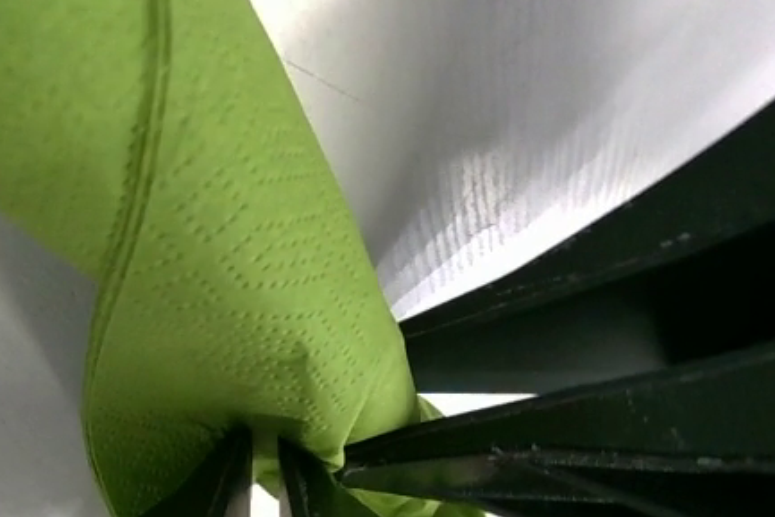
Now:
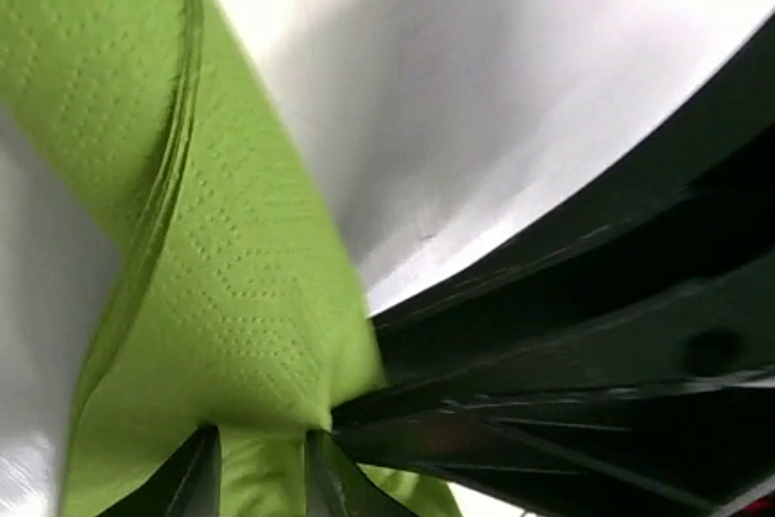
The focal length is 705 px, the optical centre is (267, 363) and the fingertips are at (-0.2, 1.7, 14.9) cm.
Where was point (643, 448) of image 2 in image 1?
[725, 505]
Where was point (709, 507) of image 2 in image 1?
out of view
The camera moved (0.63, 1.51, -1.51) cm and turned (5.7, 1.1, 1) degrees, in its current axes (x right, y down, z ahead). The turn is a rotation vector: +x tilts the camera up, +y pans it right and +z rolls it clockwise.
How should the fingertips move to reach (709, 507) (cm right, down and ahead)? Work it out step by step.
Match in image 1: out of view, so can't triangulate
Depth ~ 13.8 cm
Right of the camera = (x - centre x) * depth / focal length = (709 - 267) * 13.8 / 705 = 8.7 cm
Down from the camera = (y - centre y) * depth / focal length = (507 - 363) * 13.8 / 705 = 2.8 cm
From the fingertips = (right, down, depth) - fingertips = (8.7, 2.8, 13.8) - (-0.2, 1.7, 14.9) = (8.9, 1.1, -1.1) cm
Would closing now pinch that exact spot? no
